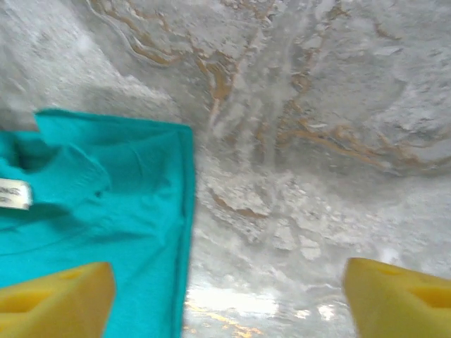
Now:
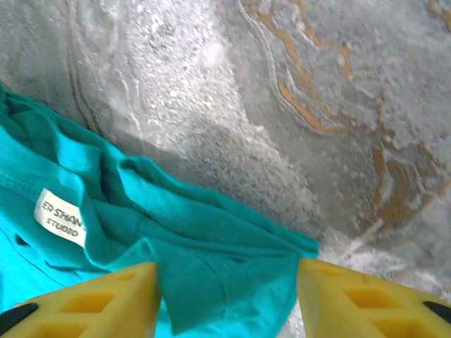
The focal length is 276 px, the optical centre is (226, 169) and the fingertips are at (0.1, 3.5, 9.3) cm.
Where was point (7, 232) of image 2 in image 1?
out of view
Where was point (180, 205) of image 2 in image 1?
[88, 126]
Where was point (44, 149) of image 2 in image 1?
out of view
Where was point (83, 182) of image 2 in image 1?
[1, 157]
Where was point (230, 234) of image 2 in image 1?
[133, 136]
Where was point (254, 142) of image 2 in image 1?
[130, 87]
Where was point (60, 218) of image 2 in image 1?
out of view
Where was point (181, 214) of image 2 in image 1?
[92, 132]
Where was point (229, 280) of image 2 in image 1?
[141, 159]
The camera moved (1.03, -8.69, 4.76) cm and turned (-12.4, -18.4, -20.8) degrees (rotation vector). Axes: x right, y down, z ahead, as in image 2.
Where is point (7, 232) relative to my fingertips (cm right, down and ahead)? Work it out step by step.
Same point in image 1: out of view, so can't triangulate
Depth ≈ 14.1 cm
Right of the camera = (x - centre x) * depth / focal length = (7 - 226) * 14.1 / 276 = -11.2 cm
Down from the camera = (y - centre y) * depth / focal length = (232 - 169) * 14.1 / 276 = 3.2 cm
Offset = (right, down, depth) - fingertips = (-11.2, 3.2, 14.1) - (0.1, 3.5, 9.3) = (-11.3, -0.3, 4.8) cm
Between the fingers? no
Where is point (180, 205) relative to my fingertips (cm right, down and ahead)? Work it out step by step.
Same point in image 1: (88, 126)
Lens distortion: small
With the camera's turn undone = (88, 126) rotated by (12.4, 18.4, 20.8) degrees = (213, 39)
Parallax in y = 39 - 205 = -166 px
Pixels from centre = 39 - 169 = -130 px
Depth = (focal length * move down - pixels from centre * move ahead) / parallax = (276 * (-8.69) - (-130) * 4.76) / (-166) = (-2398.44 - (-618.8)) / (-166) = -1779.64 / (-166) = 10.7 cm
Right of the camera = (x - centre x) * depth / focal length = (180 - 226) * 10.7 / 276 = -1.8 cm
Down from the camera = (y - centre y) * depth / focal length = (205 - 169) * 10.7 / 276 = 1.4 cm
Offset = (right, down, depth) - fingertips = (-1.8, 1.4, 10.7) - (0.1, 3.5, 9.3) = (-1.9, -2.1, 1.4) cm
Between the fingers? no
